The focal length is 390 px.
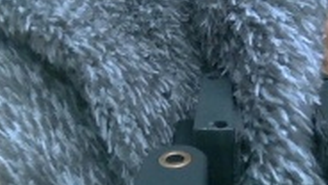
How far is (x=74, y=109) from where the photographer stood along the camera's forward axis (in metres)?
0.121

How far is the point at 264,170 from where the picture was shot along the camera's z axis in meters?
0.080

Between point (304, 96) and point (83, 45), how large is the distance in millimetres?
64

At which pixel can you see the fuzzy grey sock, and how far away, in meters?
(219,29), 0.101 meters

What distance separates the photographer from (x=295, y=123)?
8.2cm

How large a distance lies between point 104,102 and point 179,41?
0.029 meters

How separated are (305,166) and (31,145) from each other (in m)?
0.077

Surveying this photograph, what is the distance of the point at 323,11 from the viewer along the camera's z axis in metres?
0.099

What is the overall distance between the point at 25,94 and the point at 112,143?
3.2 cm

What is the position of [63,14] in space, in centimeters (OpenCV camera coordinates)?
(-2.9, -2.3, 12.3)

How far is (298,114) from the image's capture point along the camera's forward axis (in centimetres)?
8.3

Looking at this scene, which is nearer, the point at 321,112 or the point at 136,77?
the point at 321,112

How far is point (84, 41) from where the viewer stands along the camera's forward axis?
0.118 m

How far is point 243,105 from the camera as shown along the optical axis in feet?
0.294

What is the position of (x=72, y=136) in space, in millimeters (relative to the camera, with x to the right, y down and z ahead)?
(-26, 13, 119)

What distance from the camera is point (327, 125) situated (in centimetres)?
7.7

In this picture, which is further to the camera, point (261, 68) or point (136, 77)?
point (136, 77)
